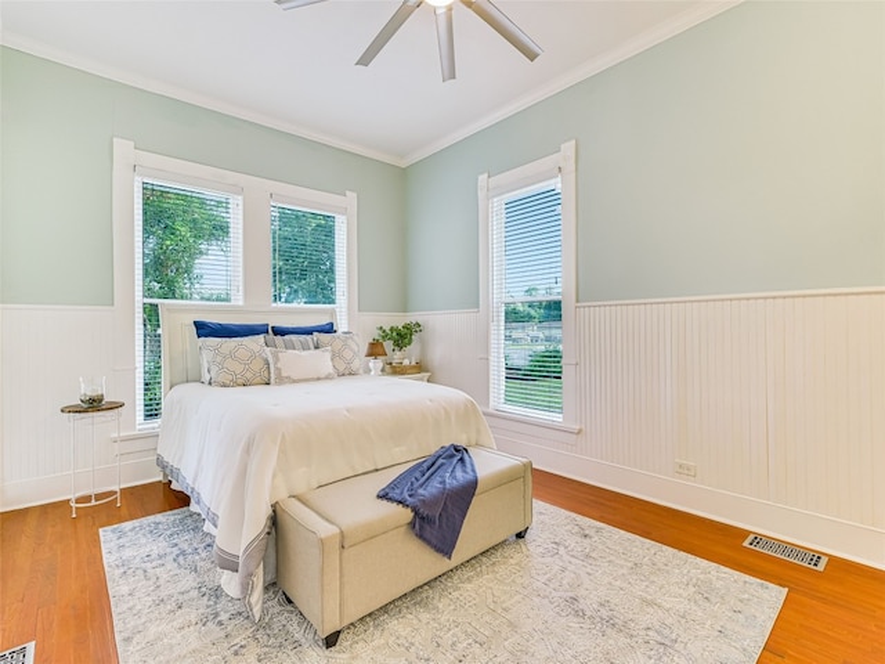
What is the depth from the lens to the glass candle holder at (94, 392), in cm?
283.6
